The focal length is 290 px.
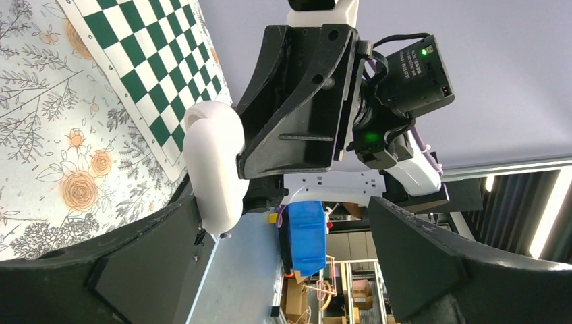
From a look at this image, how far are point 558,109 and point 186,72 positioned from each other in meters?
0.878

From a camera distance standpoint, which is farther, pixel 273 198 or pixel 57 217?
pixel 273 198

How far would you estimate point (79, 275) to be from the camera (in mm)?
62

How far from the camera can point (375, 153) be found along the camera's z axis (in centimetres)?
32.1

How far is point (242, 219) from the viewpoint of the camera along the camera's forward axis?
0.710m

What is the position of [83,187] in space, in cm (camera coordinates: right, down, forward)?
(-21.4, 2.4, 30.3)

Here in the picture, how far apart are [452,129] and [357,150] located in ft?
1.912

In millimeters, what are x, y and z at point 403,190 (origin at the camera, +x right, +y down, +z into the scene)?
(209, 46, 520)

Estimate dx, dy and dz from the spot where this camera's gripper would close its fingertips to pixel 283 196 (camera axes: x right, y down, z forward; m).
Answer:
(-0.004, 0.035, 0.352)

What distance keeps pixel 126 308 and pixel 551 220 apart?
375.7cm

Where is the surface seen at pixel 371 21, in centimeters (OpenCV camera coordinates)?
(18.8, -32.1, 64.4)

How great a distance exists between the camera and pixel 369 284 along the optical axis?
3.976 metres

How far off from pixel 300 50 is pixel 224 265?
1.610ft

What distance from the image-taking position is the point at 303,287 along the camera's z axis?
367.1 cm

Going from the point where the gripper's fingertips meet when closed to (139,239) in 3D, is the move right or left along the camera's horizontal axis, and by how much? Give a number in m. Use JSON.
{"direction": "left", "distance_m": 0.042}

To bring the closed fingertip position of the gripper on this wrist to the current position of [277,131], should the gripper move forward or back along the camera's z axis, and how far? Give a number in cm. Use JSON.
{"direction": "forward", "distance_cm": 2.7}

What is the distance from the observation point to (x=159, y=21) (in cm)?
47.2

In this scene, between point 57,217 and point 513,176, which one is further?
point 513,176

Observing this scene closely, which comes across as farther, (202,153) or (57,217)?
(57,217)

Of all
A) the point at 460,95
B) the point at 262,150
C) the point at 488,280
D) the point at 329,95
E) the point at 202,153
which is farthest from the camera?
the point at 460,95

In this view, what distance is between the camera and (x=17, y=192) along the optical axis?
24.3 cm

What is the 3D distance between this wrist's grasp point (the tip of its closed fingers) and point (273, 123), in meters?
0.051

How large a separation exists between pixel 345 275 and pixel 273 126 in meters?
4.279

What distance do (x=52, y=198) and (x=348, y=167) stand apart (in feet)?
2.330

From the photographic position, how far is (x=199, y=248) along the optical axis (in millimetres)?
498

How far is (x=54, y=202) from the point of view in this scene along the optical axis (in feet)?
0.888

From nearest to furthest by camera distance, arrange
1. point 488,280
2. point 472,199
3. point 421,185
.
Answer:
point 488,280 → point 421,185 → point 472,199
